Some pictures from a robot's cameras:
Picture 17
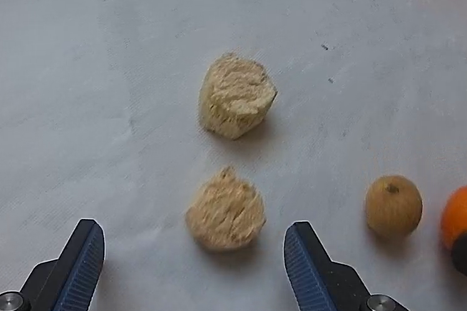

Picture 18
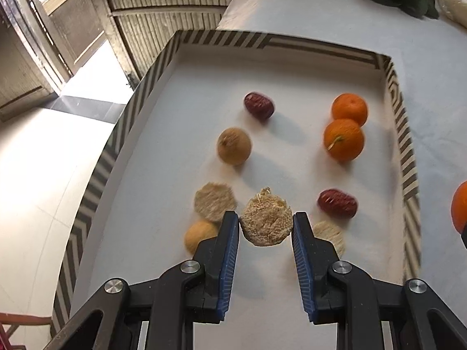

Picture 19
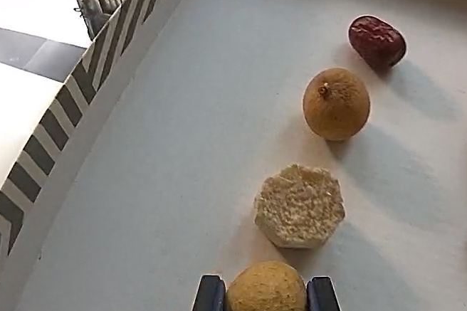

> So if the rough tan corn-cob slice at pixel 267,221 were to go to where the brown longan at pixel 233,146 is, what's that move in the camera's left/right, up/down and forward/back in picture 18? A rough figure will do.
Left by 2 centimeters, up by 4 centimeters and forward by 6 centimeters.
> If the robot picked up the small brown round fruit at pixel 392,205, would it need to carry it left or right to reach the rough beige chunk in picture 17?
Left.
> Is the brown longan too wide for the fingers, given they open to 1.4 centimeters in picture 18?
Yes.
